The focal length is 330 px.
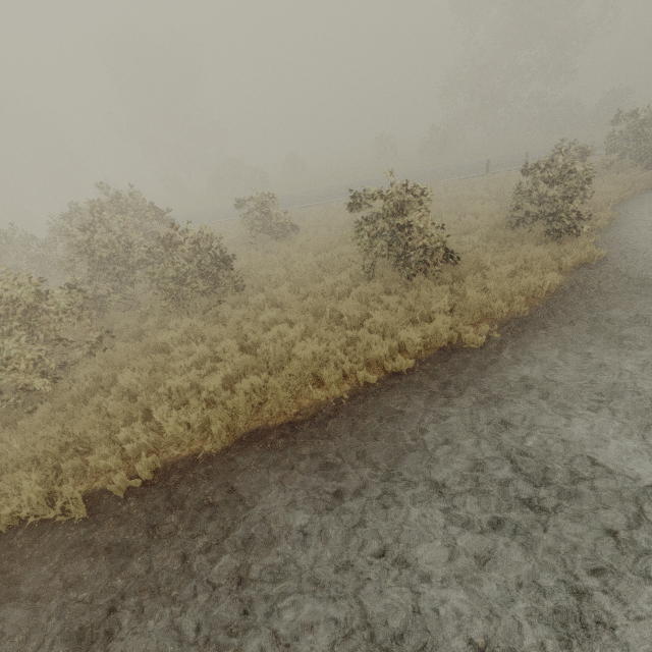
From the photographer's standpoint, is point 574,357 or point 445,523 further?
point 574,357

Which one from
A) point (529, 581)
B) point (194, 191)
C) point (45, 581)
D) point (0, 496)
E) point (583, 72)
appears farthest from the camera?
point (583, 72)

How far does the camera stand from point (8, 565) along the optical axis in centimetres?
441

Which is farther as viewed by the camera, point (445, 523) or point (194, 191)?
point (194, 191)

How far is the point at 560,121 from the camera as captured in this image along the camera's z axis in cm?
3425

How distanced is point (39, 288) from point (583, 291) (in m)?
13.2

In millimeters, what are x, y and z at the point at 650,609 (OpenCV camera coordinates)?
(3155, 2759, 3170)

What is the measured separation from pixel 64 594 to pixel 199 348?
15.9ft

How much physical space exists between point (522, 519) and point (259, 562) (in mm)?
3265

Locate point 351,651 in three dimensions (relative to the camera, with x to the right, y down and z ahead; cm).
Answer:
(26, 321, 322)

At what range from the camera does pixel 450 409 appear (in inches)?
219

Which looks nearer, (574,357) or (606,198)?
(574,357)

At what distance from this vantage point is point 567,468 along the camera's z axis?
14.5ft

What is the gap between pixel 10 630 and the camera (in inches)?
149

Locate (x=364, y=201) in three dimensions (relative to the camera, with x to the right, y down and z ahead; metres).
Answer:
(1.02, -3.33, 8.69)

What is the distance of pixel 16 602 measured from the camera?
4.01 meters

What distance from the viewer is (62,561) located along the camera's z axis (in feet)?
14.3

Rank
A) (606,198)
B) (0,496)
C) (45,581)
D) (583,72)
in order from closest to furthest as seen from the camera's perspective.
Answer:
(45,581) → (0,496) → (606,198) → (583,72)

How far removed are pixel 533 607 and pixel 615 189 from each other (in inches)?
655

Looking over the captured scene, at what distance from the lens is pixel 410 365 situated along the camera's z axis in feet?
21.4

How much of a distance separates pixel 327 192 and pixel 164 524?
79.1ft
